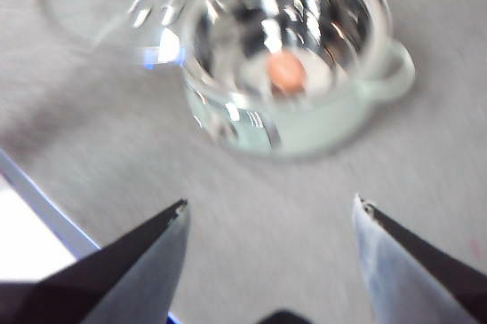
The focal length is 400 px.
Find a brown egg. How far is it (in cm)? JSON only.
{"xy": [286, 73], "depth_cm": 48.5}
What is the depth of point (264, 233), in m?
0.455
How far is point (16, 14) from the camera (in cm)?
67.7
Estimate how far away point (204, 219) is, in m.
0.469
